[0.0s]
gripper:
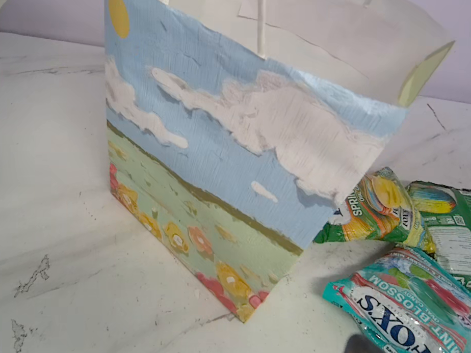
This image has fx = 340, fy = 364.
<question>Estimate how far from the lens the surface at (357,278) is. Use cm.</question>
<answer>41.6</answer>
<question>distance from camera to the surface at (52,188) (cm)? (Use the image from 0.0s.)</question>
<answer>39.1</answer>
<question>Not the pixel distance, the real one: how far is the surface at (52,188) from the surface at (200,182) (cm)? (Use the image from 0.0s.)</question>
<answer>22.2</answer>
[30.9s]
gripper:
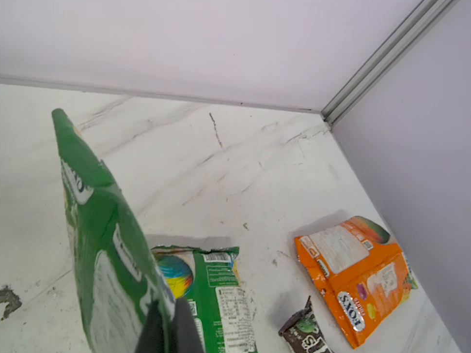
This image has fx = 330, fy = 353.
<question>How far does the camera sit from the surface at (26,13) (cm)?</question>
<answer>35.8</answer>
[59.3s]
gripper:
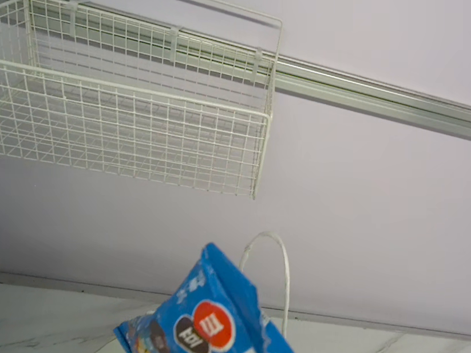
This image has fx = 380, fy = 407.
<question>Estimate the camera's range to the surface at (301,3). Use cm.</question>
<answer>43.5</answer>
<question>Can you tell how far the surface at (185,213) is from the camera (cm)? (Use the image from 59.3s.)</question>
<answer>60.1</answer>
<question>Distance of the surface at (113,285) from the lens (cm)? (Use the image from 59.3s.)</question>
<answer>68.4</answer>
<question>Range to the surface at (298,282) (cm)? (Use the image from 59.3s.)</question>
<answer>65.3</answer>
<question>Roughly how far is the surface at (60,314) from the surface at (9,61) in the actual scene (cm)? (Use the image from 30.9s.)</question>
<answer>33.3</answer>
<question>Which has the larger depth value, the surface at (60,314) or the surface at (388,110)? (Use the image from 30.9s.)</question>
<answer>surface at (388,110)</answer>
